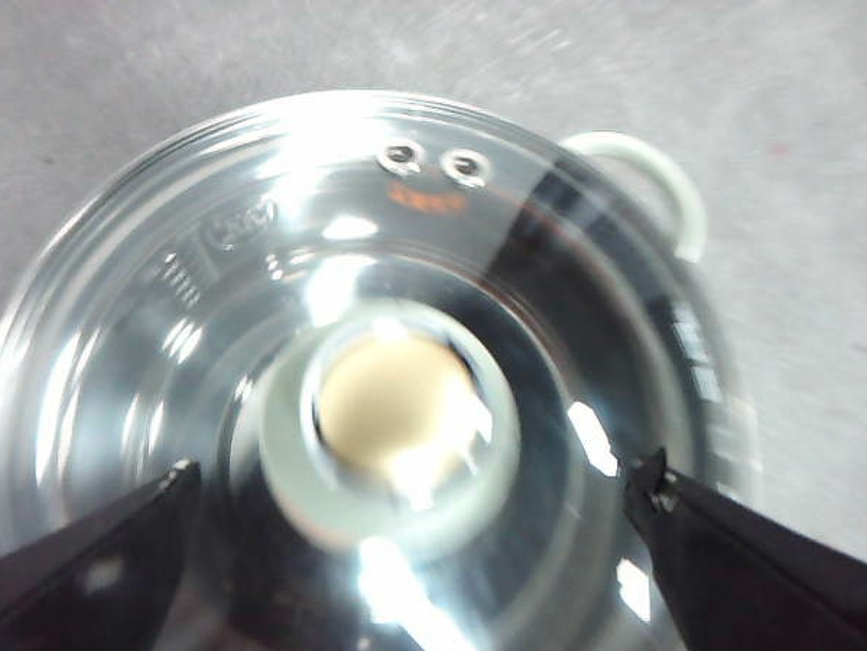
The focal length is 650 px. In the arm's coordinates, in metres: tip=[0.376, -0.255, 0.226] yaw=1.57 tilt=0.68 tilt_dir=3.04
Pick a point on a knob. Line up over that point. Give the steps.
Knob: pixel (400, 414)
Going straight down, the gripper lands at: (406, 499)
Error right in the image ~ -0.002 m
Error up in the image ~ 0.018 m
Image right, in the arm's axes = (cos(yaw), sin(yaw)) = (cos(1.57), sin(1.57)) = (0.001, 1.000)
Image up, in the arm's axes = (-sin(yaw), cos(yaw)) = (-1.000, 0.001)
Move = error right * image right + error up * image up = -0.002 * (0.001, 1.000) + 0.018 * (-1.000, 0.001) = (-0.018, -0.002) m
Target = tip + move = (0.376, -0.255) + (-0.018, -0.002) = (0.358, -0.257) m
Length of the move = sqrt((-0.018)**2 + (-0.002)**2) = 0.018 m
Already lined up (within 0.02 m)? 0.018 < 0.02, so yes
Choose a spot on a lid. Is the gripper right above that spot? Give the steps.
Lid: pixel (233, 261)
Going straight down, the gripper lands at: (406, 499)
Error right in the image ~ -0.065 m
Error up in the image ~ 0.098 m
Image right, in the arm's axes = (cos(yaw), sin(yaw)) = (cos(1.57), sin(1.57)) = (0.001, 1.000)
Image up, in the arm's axes = (-sin(yaw), cos(yaw)) = (-1.000, 0.001)
Move = error right * image right + error up * image up = -0.065 * (0.001, 1.000) + 0.098 * (-1.000, 0.001) = (-0.098, -0.065) m
Target = tip + move = (0.376, -0.255) + (-0.098, -0.065) = (0.278, -0.320) m
Length of the move = sqrt((-0.098)**2 + (-0.065)**2) = 0.118 m
Lined up (within 0.02 m)? 0.118 >= 0.02, so no
